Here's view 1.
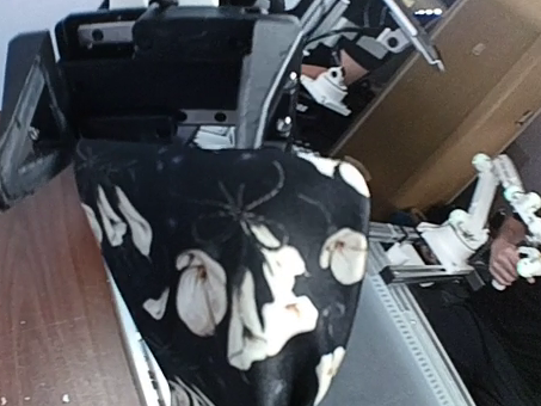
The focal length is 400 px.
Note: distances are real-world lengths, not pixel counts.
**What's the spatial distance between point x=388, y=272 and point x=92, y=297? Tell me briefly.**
Between point x=388, y=272 and point x=92, y=297, the distance is 0.529 m.

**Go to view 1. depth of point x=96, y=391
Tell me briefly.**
The z-distance from the camera to point x=96, y=391 is 0.294 m.

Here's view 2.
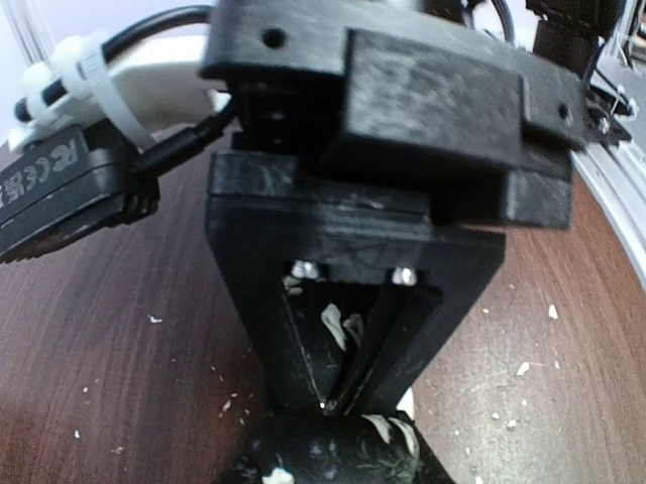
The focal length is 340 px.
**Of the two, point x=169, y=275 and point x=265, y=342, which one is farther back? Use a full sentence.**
Comparing how far point x=169, y=275 and point x=265, y=342 are from the camera, the farther is point x=169, y=275.

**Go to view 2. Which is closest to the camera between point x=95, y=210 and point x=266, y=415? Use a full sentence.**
The nearer to the camera, of point x=95, y=210 and point x=266, y=415, is point x=95, y=210.

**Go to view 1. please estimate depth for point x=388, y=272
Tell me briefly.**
The image puts point x=388, y=272 at a depth of 0.712 m.

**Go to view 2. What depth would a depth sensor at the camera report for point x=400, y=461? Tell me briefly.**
The camera is separated from point x=400, y=461 by 0.065 m.

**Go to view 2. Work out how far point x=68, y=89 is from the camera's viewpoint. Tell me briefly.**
The depth at point x=68, y=89 is 0.053 m.

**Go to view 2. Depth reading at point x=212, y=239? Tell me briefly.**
The camera sees point x=212, y=239 at a depth of 0.059 m.

